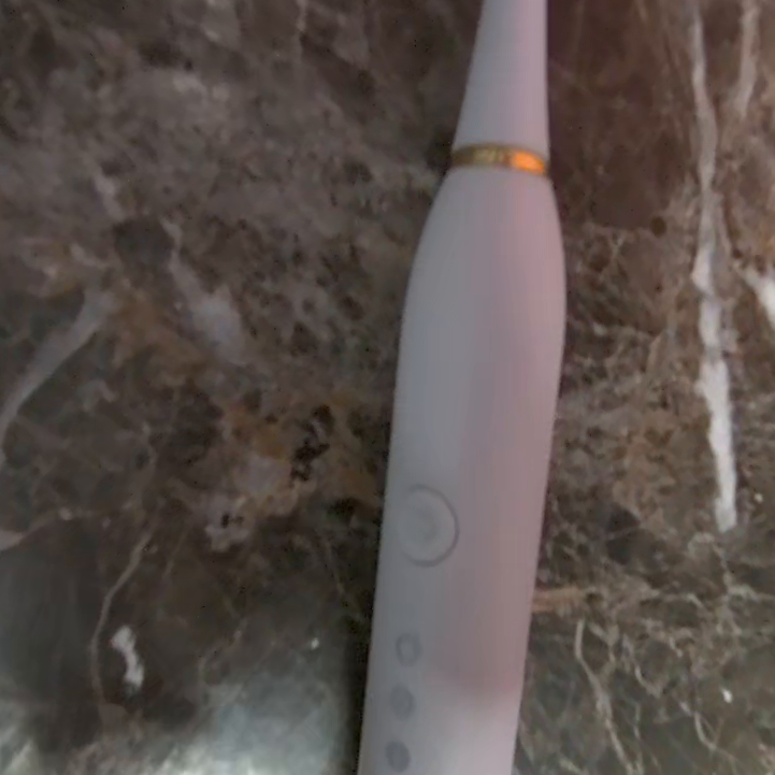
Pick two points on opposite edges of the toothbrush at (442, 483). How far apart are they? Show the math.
True span ~ 2.3 cm
Edges: (387, 478), (544, 493)
Apparent span = sqrt((544 - 387)**2 + (493 - 478)**2) = 158 px
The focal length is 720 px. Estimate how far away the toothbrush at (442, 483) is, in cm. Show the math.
Distance = focal length * true span / apparent span = 720 * 2.3 / 158 = 10.5 cm
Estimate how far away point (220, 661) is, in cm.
11.5
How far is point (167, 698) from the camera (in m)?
0.114
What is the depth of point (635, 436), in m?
0.131
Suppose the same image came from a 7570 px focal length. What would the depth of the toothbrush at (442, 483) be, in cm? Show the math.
Distance = focal length * true span / apparent span = 7570 * 2.3 / 158 = 110.2 cm
